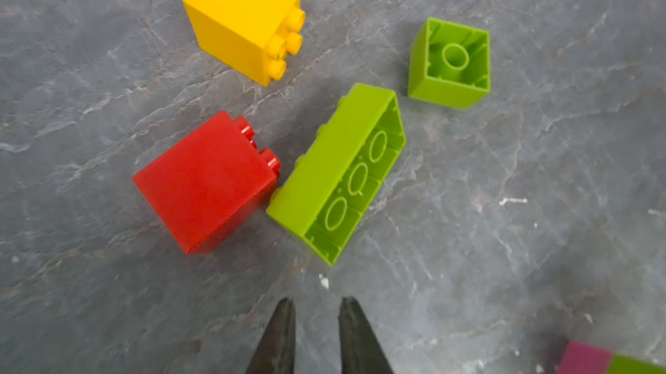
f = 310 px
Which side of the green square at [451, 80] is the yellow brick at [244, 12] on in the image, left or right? left
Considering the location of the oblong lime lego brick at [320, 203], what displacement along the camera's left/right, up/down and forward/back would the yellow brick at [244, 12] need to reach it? 0.03 m right / 0.07 m down / 0.02 m back
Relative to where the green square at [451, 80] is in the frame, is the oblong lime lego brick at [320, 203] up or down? down
